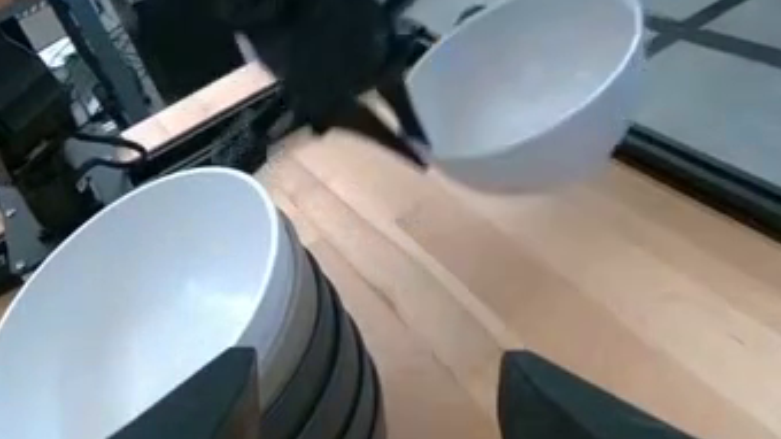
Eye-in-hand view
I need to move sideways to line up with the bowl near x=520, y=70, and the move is 4.6 inches to the right.
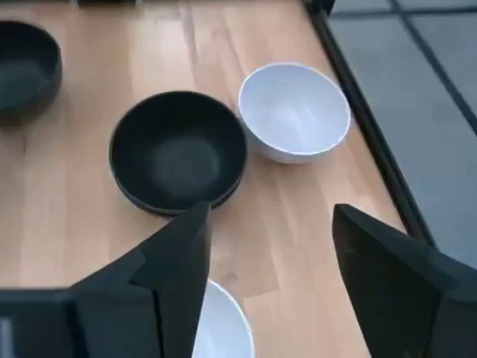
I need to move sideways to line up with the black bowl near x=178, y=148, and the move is 3.6 inches to the left.
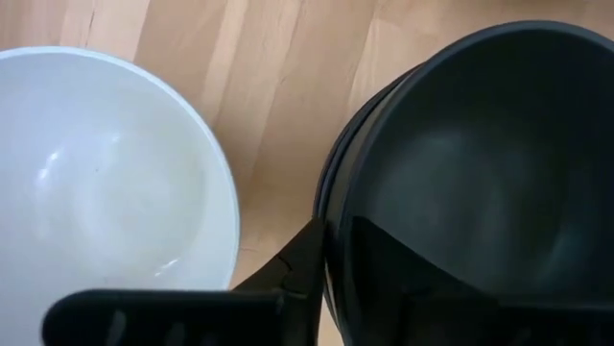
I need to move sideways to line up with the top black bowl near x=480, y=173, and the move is 2.8 inches to the right.
